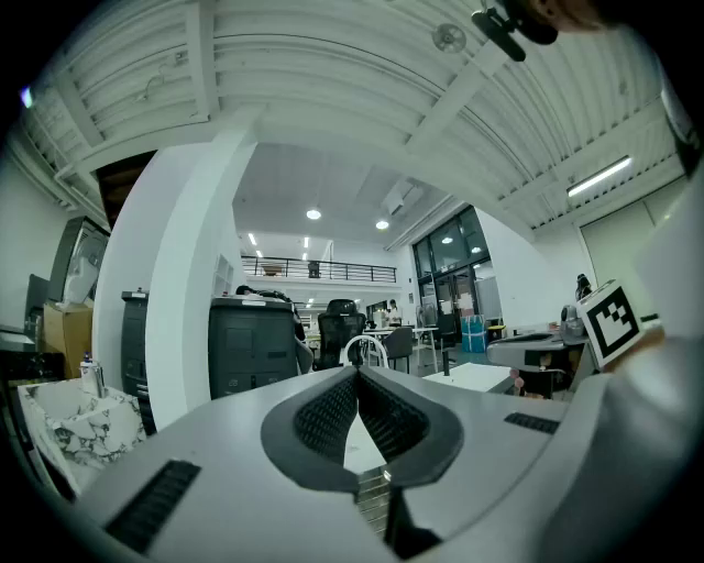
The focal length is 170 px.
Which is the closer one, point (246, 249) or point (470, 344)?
point (470, 344)

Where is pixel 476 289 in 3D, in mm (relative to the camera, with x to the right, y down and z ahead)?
(3814, 191, 4470)

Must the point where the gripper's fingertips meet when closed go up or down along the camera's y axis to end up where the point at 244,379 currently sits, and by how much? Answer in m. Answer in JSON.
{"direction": "down", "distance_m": 0.493}

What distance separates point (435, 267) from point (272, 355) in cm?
633.6

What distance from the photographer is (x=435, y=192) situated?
4965 mm

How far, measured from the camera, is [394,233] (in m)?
7.17

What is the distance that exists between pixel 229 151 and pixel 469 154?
227.3 cm

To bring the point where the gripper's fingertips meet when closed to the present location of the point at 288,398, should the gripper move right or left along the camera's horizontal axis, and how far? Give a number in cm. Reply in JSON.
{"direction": "left", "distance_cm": 3.5}

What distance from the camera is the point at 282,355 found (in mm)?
925

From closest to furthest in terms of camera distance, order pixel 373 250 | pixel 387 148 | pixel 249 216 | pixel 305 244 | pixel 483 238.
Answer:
pixel 387 148 < pixel 483 238 < pixel 249 216 < pixel 305 244 < pixel 373 250

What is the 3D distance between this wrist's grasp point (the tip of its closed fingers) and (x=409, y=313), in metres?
6.86

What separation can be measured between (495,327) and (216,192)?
5.32 m

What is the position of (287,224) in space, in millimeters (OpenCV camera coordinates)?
(-2525, -2251, 5910)

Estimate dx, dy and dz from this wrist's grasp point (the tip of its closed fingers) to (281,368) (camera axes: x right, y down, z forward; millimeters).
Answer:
(-449, 466, 788)

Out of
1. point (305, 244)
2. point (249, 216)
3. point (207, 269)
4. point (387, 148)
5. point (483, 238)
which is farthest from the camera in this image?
point (305, 244)

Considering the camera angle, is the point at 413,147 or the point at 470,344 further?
the point at 470,344

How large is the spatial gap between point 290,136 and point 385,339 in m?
2.41

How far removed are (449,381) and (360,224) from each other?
260.46 inches

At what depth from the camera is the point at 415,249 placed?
7057 millimetres

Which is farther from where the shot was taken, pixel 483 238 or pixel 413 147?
pixel 483 238

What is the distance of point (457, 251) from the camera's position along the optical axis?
514.5cm

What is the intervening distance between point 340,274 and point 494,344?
6.76 metres

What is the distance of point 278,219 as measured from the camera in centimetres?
572.0

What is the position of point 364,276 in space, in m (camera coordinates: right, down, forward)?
(0.467, -0.302, 7.085)

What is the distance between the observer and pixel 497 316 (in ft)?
12.32

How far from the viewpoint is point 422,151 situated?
1372mm

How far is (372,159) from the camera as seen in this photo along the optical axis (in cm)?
137.6
